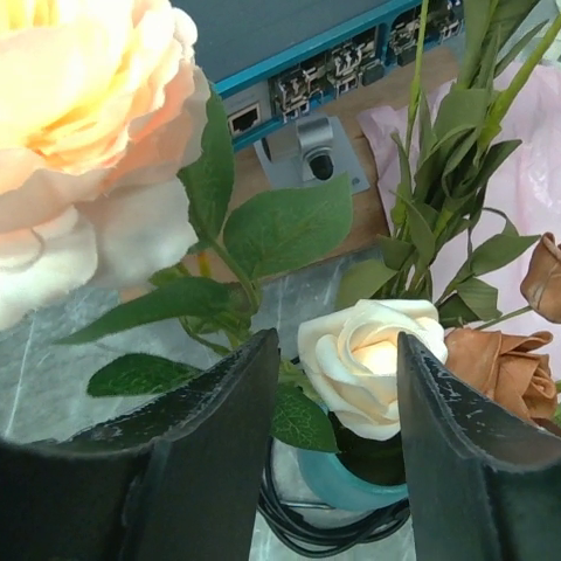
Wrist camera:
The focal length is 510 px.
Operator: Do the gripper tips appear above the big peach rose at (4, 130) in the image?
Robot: No
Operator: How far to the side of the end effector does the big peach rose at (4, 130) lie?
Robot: Left by 4.2 centimetres
